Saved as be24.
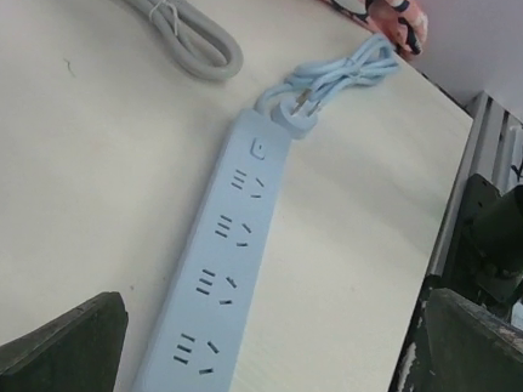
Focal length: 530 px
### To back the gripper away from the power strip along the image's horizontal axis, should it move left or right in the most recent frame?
right

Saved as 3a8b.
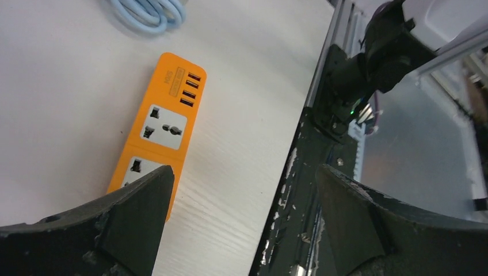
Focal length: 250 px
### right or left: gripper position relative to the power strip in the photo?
right

